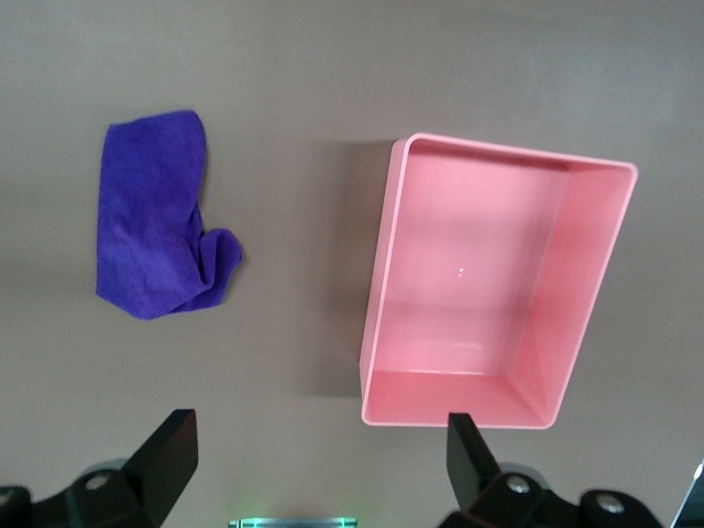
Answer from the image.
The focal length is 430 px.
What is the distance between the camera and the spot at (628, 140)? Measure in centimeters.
51.2 cm.

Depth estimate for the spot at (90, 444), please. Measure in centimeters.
56.3 cm.

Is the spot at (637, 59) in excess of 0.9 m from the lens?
No.

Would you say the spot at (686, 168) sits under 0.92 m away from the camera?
Yes.

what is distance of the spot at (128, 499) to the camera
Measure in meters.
0.100 m.

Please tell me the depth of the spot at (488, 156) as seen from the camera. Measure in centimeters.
49.7 cm.

